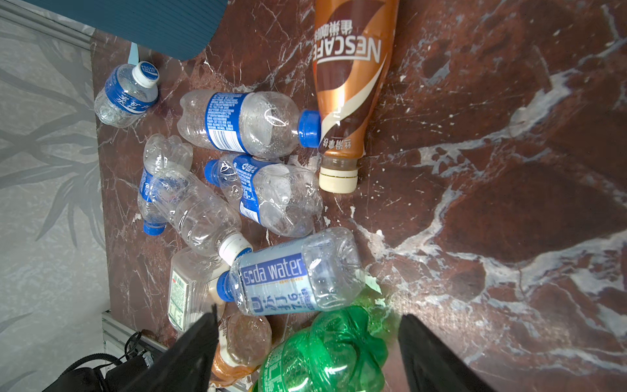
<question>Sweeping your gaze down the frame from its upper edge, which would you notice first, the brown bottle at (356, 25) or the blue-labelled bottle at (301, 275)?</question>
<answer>The brown bottle.</answer>
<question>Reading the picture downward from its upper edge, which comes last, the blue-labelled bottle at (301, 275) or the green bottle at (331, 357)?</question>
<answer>The green bottle.</answer>
